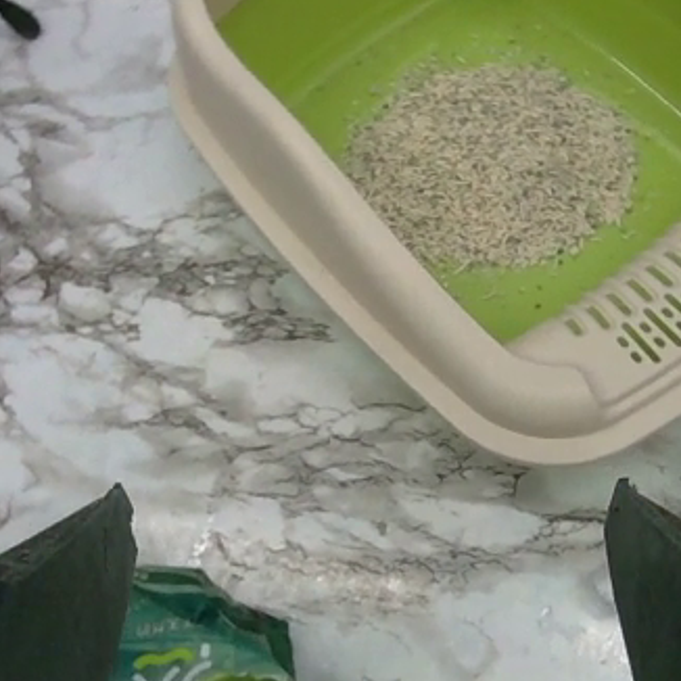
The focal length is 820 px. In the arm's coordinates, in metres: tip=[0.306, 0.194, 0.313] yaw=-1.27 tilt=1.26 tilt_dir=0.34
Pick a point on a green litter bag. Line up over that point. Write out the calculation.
Green litter bag: at (203, 656)
Spot straight below the gripper: (462, 666)
Error right in the image ≈ -0.088 m
Error up in the image ≈ -0.007 m
Image right, in the arm's axes = (cos(yaw), sin(yaw)) = (cos(-1.27), sin(-1.27)) = (0.296, -0.955)
Image up, in the arm's axes = (-sin(yaw), cos(yaw)) = (0.955, 0.296)
Move = error right × image right + error up × image up = -0.088 × (0.296, -0.955) + (-0.007) × (0.955, 0.296) = (-0.033, 0.082) m
New position = tip + move = (0.306, 0.194) + (-0.033, 0.082) = (0.273, 0.276) m
Length of the move = √((-0.033)² + 0.082²) = 0.088 m
Lined up before the move (within 0.02 m)? 0.088 ≥ 0.02, so no
